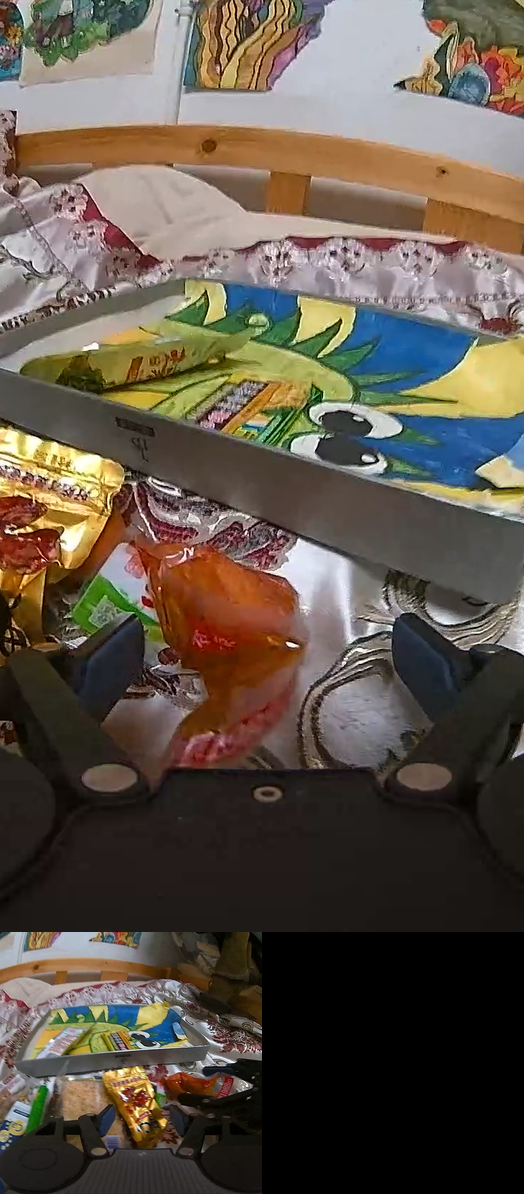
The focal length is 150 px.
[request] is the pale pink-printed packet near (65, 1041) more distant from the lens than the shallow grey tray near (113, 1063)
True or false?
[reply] true
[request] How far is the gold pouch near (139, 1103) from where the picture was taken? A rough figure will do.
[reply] 17cm or so.
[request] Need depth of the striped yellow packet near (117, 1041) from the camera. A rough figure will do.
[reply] About 28cm from the camera.
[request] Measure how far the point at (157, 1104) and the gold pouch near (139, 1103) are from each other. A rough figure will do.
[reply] It's about 4cm.
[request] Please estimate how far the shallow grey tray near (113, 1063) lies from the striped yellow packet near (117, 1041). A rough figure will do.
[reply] About 7cm.
